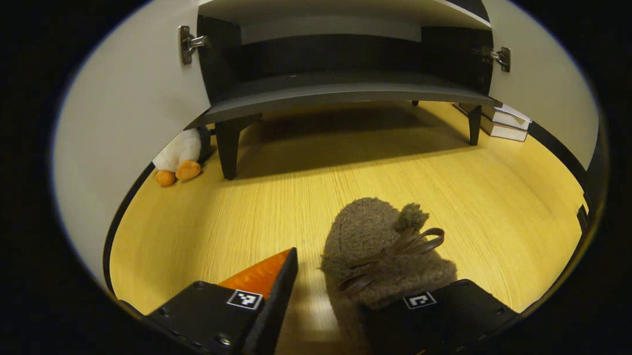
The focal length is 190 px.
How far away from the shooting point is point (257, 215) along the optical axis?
0.231 meters

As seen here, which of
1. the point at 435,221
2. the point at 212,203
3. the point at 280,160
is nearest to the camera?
the point at 435,221

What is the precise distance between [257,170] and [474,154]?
0.428 metres

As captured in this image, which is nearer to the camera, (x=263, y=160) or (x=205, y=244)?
(x=205, y=244)

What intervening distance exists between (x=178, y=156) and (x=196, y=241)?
21.1 centimetres

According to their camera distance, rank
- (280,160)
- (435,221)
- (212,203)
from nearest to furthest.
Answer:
1. (435,221)
2. (212,203)
3. (280,160)

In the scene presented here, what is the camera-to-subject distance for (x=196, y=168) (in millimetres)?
309

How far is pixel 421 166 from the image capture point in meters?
0.262

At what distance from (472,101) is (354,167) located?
0.246 meters

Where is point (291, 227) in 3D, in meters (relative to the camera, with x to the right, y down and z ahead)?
(-0.029, 0.067, 0.211)

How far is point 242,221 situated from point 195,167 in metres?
0.185

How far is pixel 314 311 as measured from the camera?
13.1cm

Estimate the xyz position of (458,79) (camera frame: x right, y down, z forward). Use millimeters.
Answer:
(310, -251, 266)

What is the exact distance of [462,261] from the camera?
136mm

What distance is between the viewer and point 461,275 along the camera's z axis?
0.405 ft

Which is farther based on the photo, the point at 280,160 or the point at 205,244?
the point at 280,160

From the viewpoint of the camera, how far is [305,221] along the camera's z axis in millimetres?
215

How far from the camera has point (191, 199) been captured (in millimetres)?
267

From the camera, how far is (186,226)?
22.2 centimetres

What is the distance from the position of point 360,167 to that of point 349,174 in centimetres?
2.4

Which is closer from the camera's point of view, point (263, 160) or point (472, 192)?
point (472, 192)

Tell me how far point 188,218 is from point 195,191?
0.217 ft

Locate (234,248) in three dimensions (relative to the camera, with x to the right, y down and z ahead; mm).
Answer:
(-99, 97, 193)
